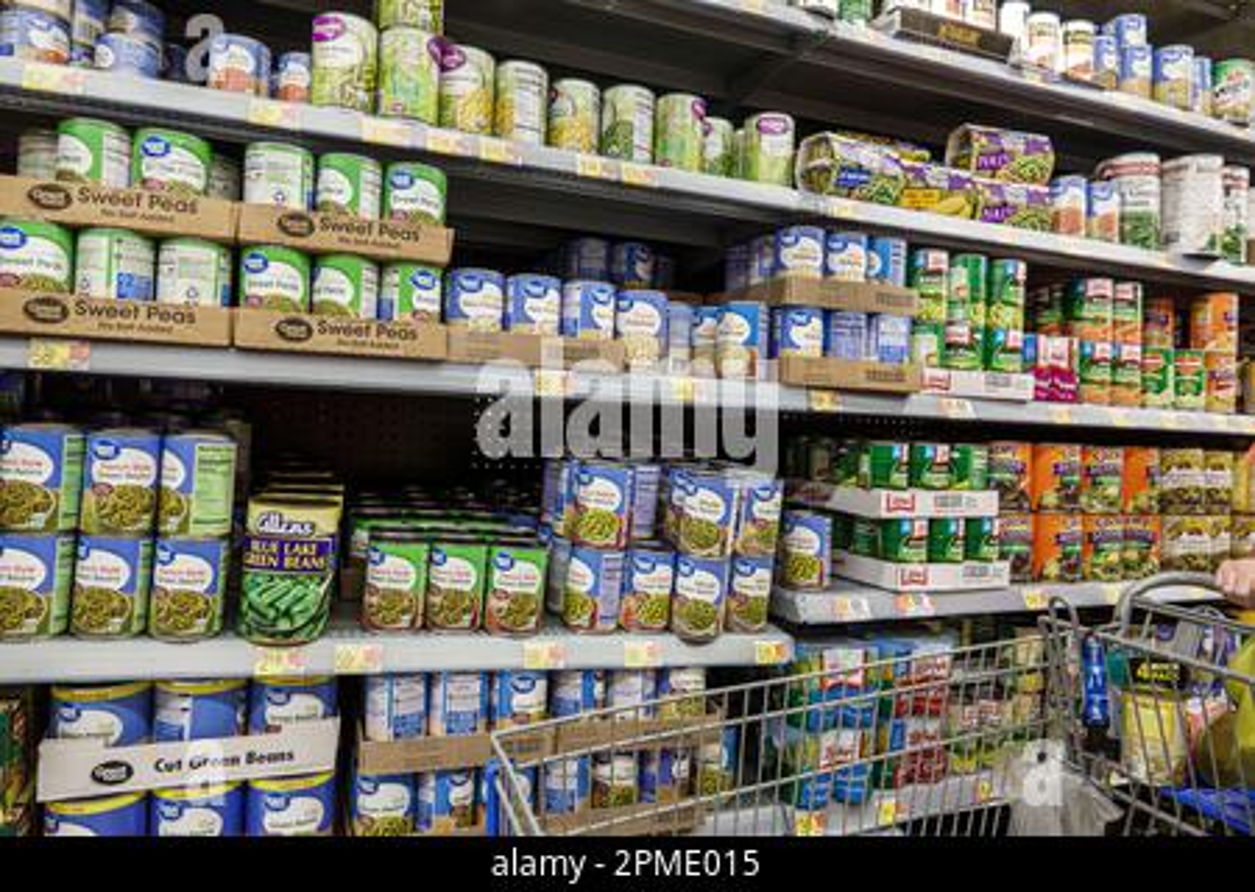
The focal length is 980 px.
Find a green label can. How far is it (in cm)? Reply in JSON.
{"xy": [394, 581], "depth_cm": 96.4}
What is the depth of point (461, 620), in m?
0.98
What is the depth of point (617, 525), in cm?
101.9
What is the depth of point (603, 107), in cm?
108.6
